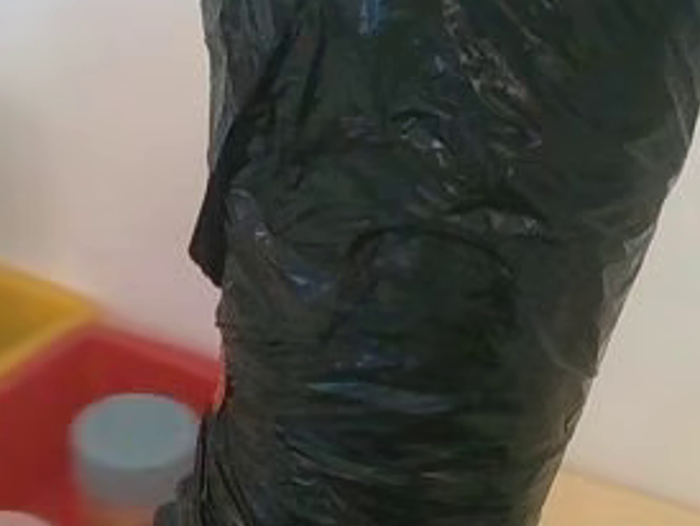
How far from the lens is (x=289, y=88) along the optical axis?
9.7 cm

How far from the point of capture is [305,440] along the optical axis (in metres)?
0.111

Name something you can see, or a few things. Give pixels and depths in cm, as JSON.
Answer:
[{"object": "roll", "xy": [450, 218], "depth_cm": 9.6}]

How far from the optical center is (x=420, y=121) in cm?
9.3

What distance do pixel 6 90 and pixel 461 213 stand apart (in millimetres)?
432

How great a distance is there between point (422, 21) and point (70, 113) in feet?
1.334

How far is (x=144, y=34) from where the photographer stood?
1.427 feet

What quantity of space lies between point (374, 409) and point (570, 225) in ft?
0.091

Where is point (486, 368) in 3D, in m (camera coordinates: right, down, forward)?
(0.014, 0.011, 0.103)

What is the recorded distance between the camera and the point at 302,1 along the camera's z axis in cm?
9.4

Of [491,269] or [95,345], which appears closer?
[491,269]

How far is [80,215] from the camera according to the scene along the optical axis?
48.8 cm

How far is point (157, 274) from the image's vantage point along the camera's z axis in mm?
477

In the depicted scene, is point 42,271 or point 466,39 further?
point 42,271

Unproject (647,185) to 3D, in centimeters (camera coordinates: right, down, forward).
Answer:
(2.9, -0.8, 10.0)

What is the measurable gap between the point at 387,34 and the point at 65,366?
0.397 meters

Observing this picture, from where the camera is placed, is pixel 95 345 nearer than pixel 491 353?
No

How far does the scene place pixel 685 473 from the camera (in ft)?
1.267
